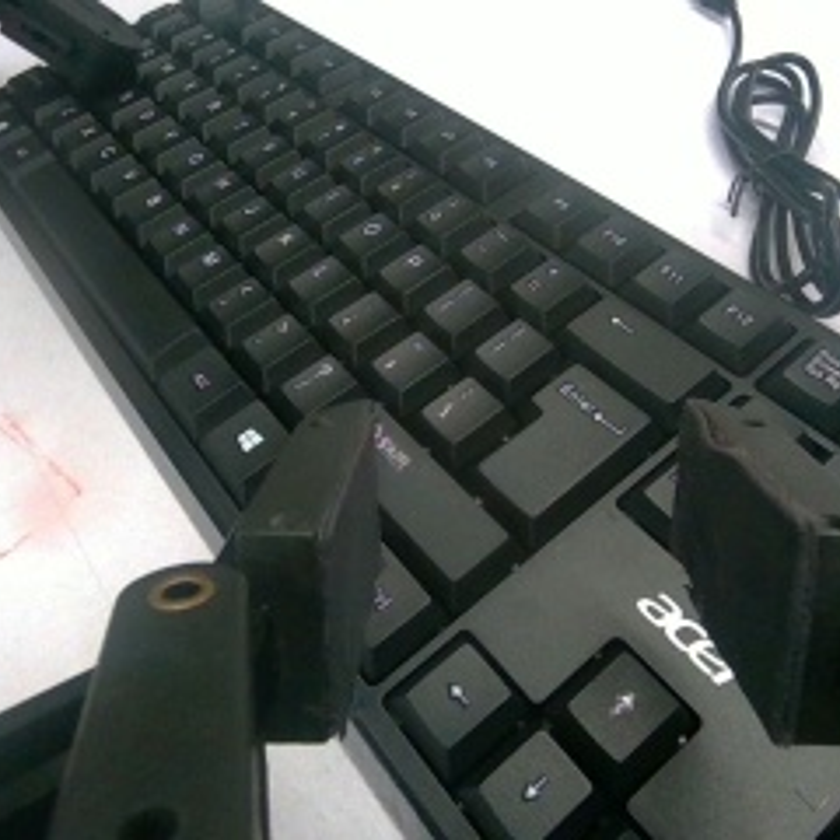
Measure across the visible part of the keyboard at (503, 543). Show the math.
True size: about 13.7 cm
Opposite edges: (367, 778), (679, 242)
Size in the image = sqrt((679 - 367)^2 + (778 - 242)^2) = 620 px
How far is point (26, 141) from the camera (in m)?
0.258
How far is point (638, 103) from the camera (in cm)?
26.4
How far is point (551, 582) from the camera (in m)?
0.140
